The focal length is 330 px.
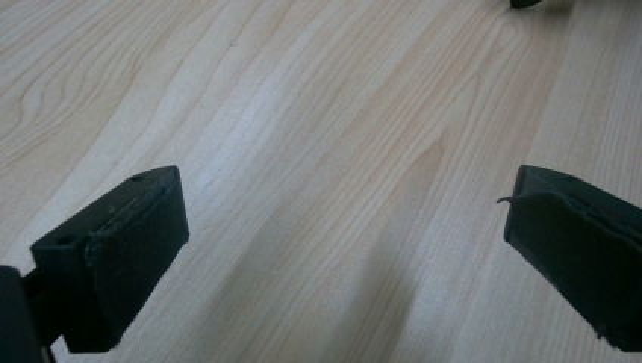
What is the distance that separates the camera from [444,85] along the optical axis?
16.9cm

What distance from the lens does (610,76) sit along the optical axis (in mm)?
187

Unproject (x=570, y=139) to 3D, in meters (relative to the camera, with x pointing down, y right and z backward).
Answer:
(-0.021, 0.125, -0.164)

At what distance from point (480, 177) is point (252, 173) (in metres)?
0.102

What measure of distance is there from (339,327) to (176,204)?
0.072 m

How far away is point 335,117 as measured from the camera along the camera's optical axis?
15.4cm

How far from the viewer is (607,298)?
61 mm

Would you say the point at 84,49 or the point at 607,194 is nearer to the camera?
the point at 607,194

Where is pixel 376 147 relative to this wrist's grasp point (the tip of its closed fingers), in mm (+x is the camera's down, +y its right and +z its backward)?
(-17, 15, -38)

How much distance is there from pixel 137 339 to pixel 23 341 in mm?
70

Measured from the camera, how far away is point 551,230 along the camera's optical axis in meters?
0.072

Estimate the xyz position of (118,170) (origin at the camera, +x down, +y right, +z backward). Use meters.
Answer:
(-0.005, -0.082, -0.132)

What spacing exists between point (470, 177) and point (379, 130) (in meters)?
0.046

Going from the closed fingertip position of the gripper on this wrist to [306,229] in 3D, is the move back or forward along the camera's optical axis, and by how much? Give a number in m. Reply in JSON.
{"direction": "forward", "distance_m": 0.019}

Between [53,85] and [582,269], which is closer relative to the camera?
[582,269]

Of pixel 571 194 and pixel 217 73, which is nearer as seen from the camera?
pixel 571 194

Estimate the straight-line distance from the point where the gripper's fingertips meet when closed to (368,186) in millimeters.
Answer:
31

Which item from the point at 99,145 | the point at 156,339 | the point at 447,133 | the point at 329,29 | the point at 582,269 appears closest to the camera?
the point at 582,269

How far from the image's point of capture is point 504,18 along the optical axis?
7.76 inches

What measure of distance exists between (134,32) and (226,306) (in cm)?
14.0

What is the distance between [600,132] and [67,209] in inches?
9.73

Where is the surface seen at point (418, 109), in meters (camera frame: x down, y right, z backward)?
(-0.035, 0.048, -0.161)

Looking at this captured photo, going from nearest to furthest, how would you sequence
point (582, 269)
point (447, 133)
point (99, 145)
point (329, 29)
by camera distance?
point (582, 269) < point (99, 145) < point (447, 133) < point (329, 29)

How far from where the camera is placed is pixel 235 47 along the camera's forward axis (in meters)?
0.165

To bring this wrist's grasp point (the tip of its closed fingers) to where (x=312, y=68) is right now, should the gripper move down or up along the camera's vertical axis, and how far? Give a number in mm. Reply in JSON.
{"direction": "up", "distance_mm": 58}

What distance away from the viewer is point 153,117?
5.65 inches

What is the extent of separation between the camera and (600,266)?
6.2 cm
